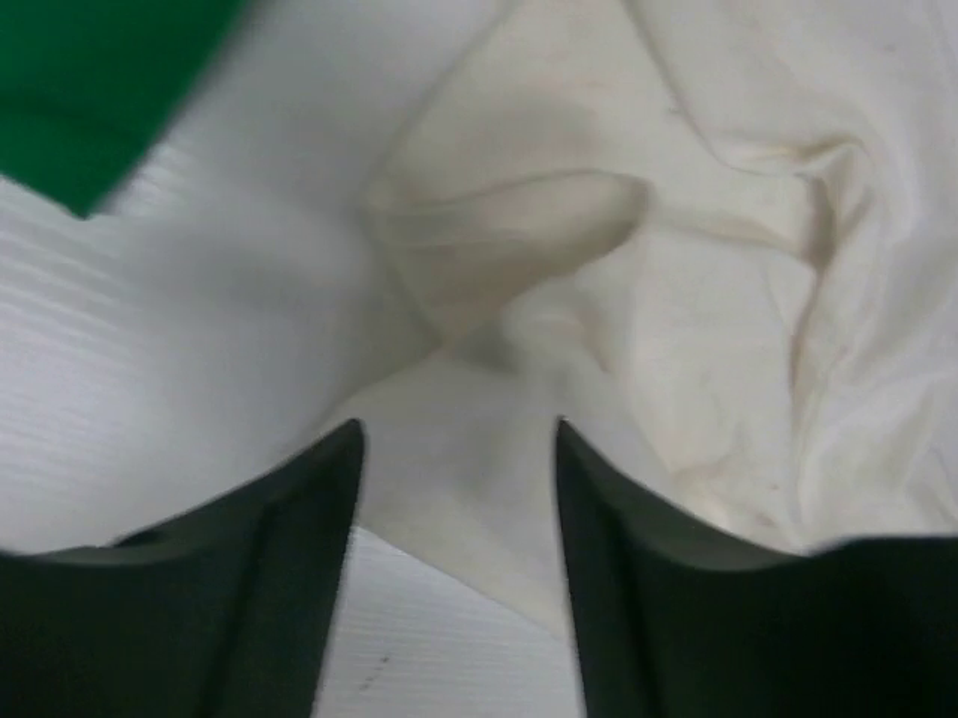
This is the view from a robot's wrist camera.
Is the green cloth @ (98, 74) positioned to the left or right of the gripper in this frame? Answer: Easy: left.
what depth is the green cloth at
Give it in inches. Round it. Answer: Estimated at 5 in.
